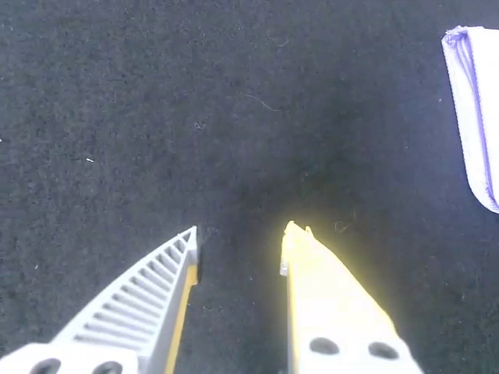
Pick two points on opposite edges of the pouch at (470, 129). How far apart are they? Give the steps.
Real size ≈ 10.2 cm
Edges: (470, 27), (470, 186)
Size in the image = 186 - 27 = 159 px
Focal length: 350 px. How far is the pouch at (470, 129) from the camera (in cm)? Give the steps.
Depth = focal length × real size / size in the image = 350 × 10.2 / 159 = 22.5 cm
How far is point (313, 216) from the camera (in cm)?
20.3
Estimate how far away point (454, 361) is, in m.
0.196
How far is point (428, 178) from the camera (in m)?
0.216
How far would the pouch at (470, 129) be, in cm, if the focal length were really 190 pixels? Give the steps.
Depth = focal length × real size / size in the image = 190 × 10.2 / 159 = 12.2 cm
